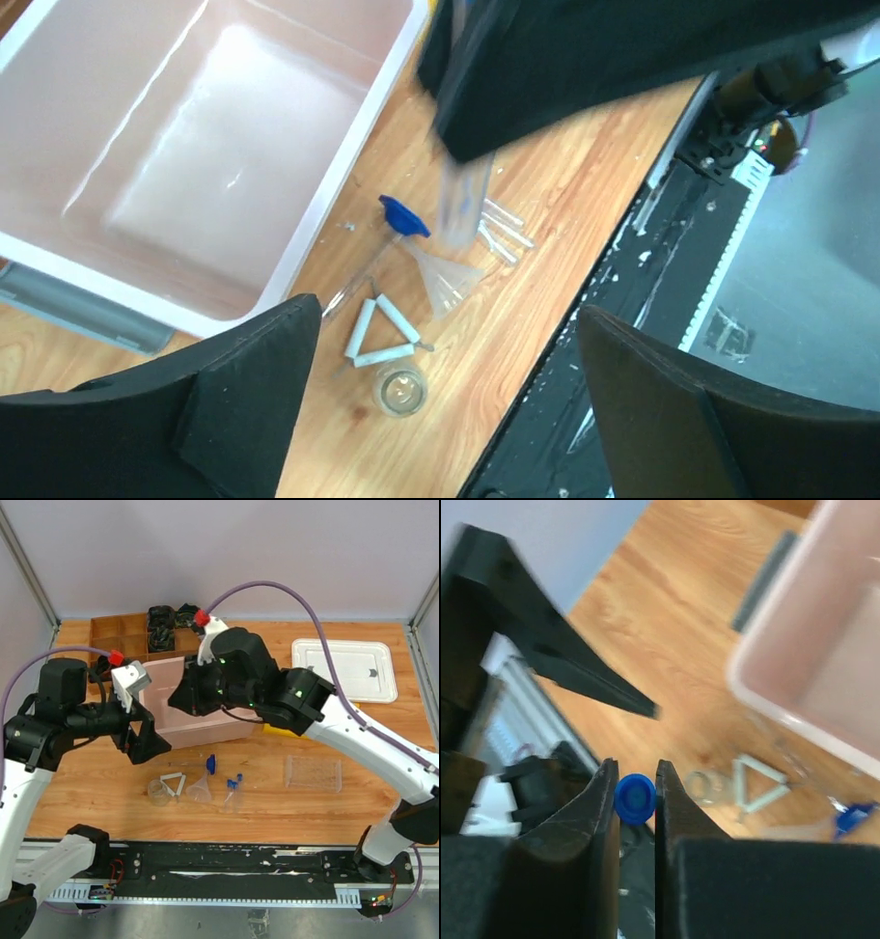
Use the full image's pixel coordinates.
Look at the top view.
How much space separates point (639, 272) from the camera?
0.480m

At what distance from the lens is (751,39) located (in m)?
0.077

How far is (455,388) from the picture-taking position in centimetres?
42.2

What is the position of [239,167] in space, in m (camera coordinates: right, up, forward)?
(-0.194, 0.081, 0.417)

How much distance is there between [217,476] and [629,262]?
463mm

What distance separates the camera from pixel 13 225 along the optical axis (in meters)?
0.276

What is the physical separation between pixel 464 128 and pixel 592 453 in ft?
1.409

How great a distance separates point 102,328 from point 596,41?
0.989 ft

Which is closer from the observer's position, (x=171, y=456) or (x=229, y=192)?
(x=171, y=456)

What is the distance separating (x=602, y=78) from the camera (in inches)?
3.35

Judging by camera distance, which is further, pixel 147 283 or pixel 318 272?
pixel 318 272

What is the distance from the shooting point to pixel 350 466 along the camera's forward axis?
39.2 cm

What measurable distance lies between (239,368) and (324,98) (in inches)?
15.68

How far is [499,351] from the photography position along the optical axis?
1.430 ft

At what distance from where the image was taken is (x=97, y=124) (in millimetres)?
335

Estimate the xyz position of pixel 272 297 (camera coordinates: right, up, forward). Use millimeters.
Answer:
(-105, -26, 268)

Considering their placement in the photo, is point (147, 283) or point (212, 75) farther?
point (212, 75)
